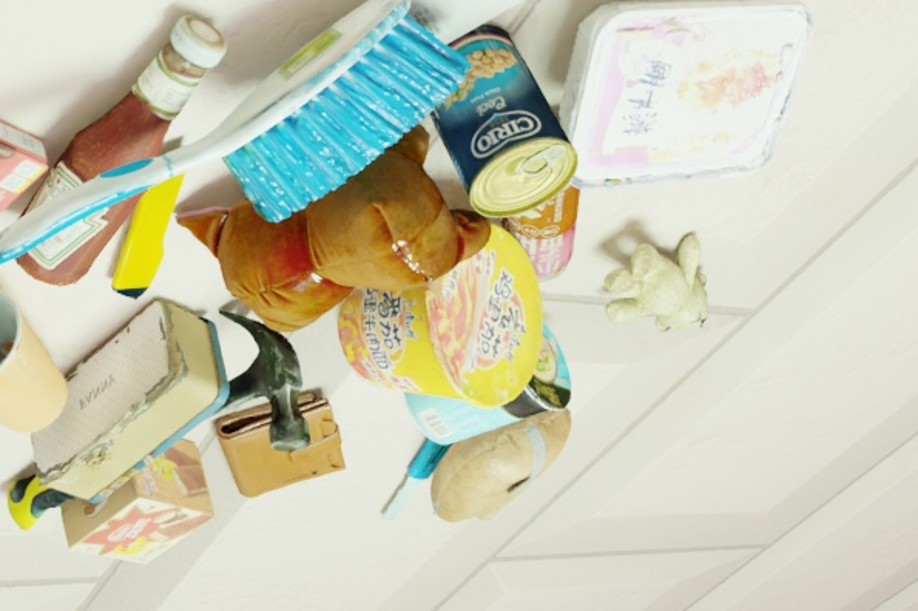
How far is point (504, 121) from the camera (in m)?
0.901
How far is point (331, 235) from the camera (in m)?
0.916
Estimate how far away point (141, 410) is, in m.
1.073
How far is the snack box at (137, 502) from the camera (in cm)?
123.9
